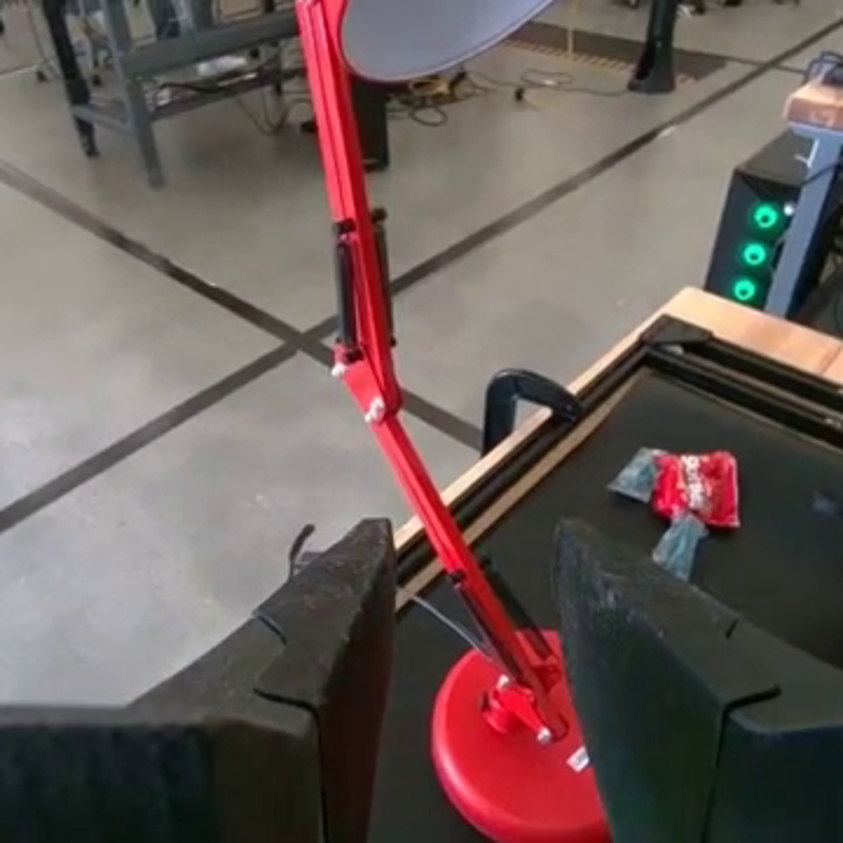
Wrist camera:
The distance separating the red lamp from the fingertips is 0.417 m.
